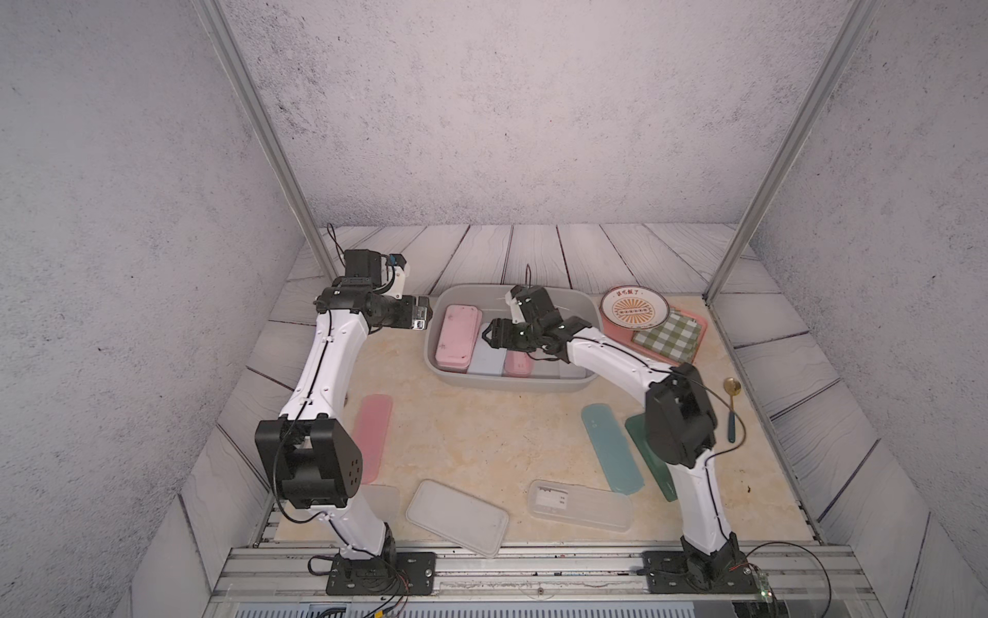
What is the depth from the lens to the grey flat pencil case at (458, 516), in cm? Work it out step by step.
Real size ≈ 20.9 cm
Edge pixels: (411, 496), (504, 535)
Size in pixels = √((504 − 411)² + (535 − 496)²) = 101 px
Focal length ≈ 390 px
Distance from the camera = focal length × real size ÷ size in pixels = 390 × 20.9 ÷ 101 = 80.7 cm
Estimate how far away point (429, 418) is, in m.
0.968
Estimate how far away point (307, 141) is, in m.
0.902
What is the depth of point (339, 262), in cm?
117.3
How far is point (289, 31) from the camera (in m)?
0.747
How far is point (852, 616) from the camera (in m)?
0.705
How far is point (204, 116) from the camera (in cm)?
70.7
